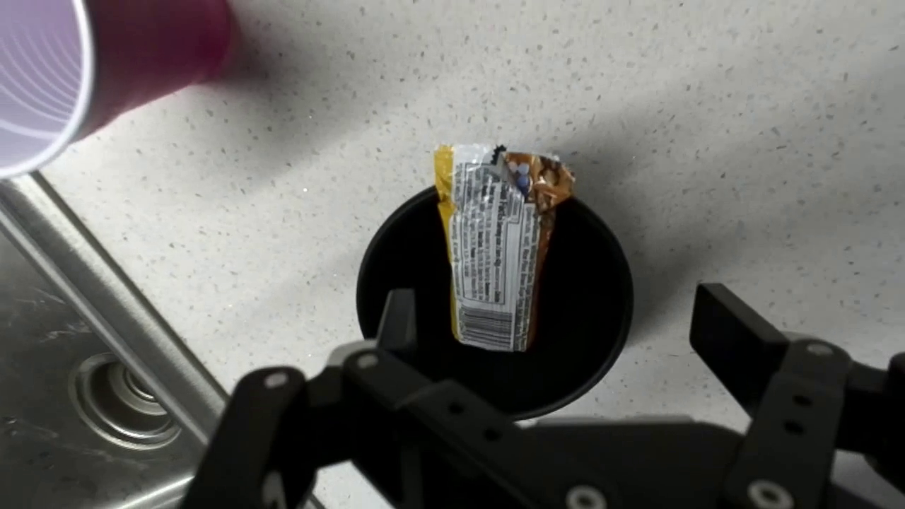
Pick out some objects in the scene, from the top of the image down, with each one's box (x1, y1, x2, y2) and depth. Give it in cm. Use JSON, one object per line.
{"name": "pink plastic cup", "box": [0, 0, 238, 177], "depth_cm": 20.9}
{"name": "snack bar wrapper", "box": [435, 145, 575, 351], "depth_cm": 19.5}
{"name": "stainless steel sink", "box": [0, 173, 227, 509], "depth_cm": 53.6}
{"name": "black bowl", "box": [356, 188, 633, 419], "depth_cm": 23.4}

